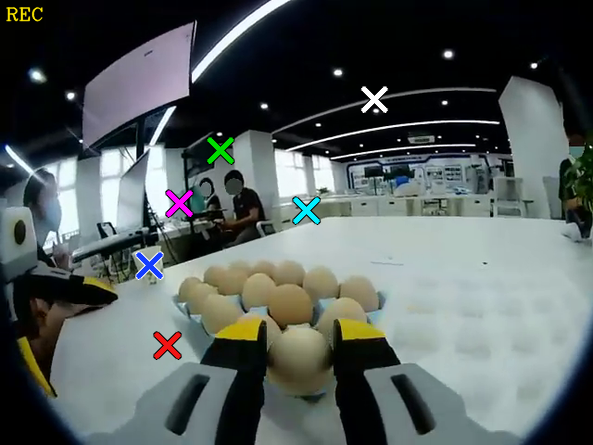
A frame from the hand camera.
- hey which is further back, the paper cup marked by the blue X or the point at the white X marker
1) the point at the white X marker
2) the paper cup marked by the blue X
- 1
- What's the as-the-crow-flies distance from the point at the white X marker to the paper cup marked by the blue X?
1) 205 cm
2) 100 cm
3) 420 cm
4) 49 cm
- 3
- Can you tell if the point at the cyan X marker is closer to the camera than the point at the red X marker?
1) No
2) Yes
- 1
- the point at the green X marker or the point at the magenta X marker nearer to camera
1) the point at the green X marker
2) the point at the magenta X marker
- 2
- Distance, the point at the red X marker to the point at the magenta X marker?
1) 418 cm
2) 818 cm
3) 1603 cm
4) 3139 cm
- 1
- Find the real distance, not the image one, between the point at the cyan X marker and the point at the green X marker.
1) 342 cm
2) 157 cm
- 1
